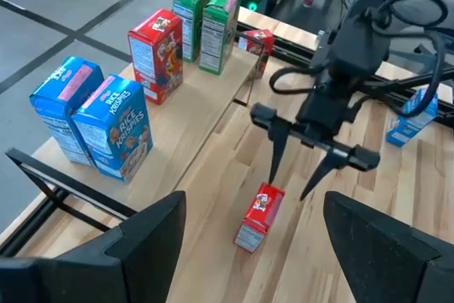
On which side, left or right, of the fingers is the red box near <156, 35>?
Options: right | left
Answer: left
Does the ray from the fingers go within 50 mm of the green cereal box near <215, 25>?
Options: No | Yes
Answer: No
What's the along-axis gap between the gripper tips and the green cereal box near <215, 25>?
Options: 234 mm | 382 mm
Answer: 382 mm
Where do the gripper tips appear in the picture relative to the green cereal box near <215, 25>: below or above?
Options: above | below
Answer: below
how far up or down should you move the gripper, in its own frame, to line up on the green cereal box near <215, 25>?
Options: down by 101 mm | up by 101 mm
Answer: up by 101 mm
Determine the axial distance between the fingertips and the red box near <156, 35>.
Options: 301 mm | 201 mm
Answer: 301 mm
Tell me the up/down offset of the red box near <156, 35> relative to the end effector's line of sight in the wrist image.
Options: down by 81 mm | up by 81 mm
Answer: up by 81 mm
